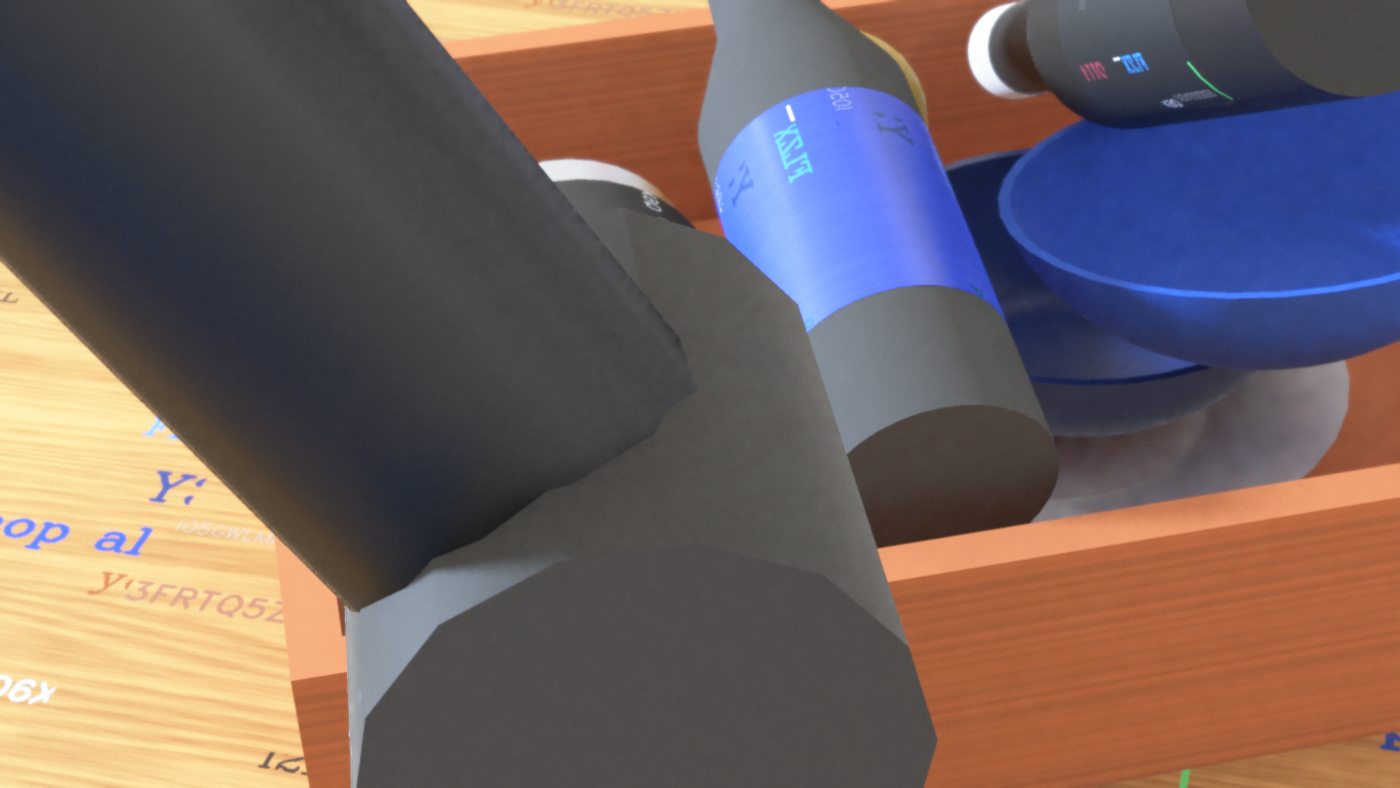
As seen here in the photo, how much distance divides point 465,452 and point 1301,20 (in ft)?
1.026

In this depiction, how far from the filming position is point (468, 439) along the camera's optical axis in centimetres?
33.3

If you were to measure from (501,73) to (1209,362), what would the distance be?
26.0 centimetres

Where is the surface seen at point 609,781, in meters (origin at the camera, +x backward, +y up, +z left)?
(-0.351, -0.054, 0.013)

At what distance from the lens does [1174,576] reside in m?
0.581

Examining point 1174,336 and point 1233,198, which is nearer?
point 1174,336

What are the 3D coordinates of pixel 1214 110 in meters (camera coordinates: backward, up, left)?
(-0.643, 0.073, -0.132)

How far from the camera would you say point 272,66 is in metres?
0.306

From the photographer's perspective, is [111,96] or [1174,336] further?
[1174,336]

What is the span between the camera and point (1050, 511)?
684 mm

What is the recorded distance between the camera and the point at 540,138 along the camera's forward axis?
0.810 meters

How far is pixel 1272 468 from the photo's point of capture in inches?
27.13

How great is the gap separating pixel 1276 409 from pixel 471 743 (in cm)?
42.4

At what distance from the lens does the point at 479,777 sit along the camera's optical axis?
13.66 inches

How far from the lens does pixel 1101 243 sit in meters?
0.718

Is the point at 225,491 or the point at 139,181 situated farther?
the point at 225,491

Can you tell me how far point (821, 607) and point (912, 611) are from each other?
0.235 metres

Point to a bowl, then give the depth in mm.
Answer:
(1223, 232), 730 mm
